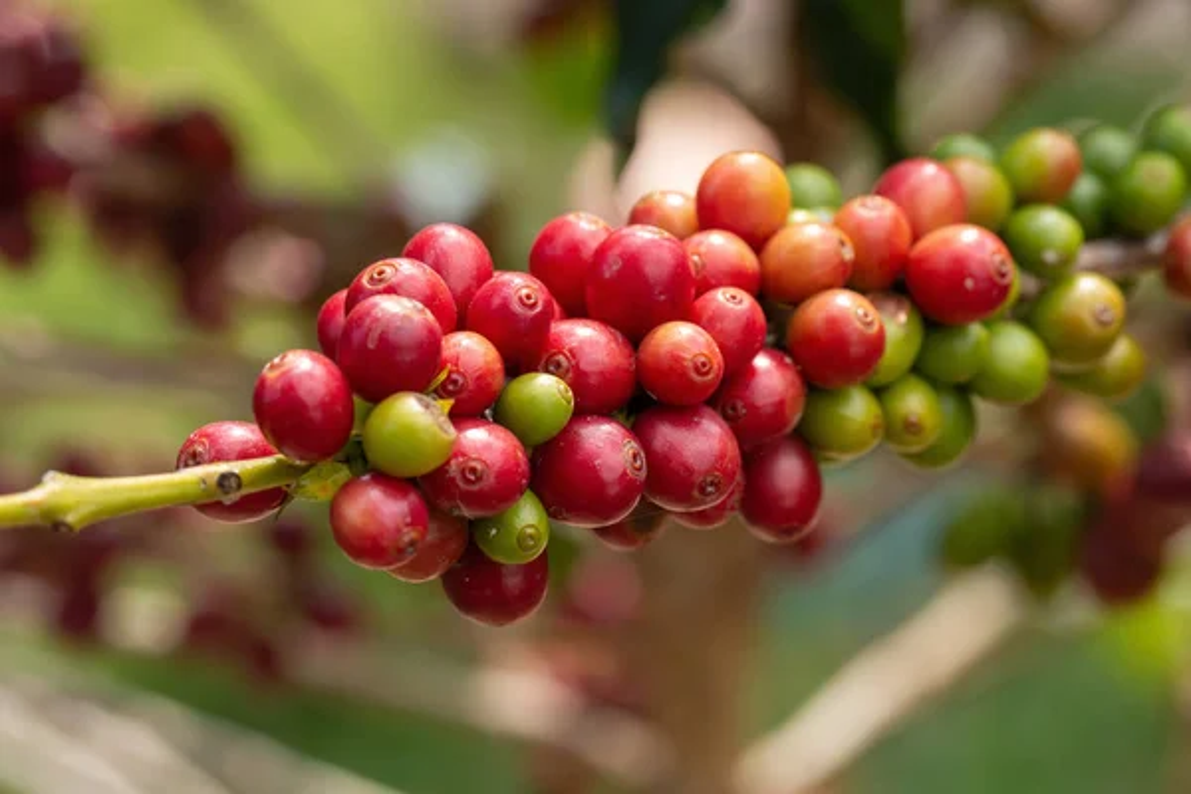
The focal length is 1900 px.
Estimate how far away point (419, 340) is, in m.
0.218
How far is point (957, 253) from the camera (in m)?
0.259
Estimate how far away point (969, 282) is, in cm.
25.8
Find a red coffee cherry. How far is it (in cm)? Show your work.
Pixel: (640, 280)
Edges: (600, 320), (677, 241)
Span in pixels = √((677 - 600)² + (320 - 241)²) = 110 px
Physical span ≈ 1.4 cm
Distance from the camera = focal length × physical span / span in pixels = 1900 × 1.4 / 110 = 24.2 cm
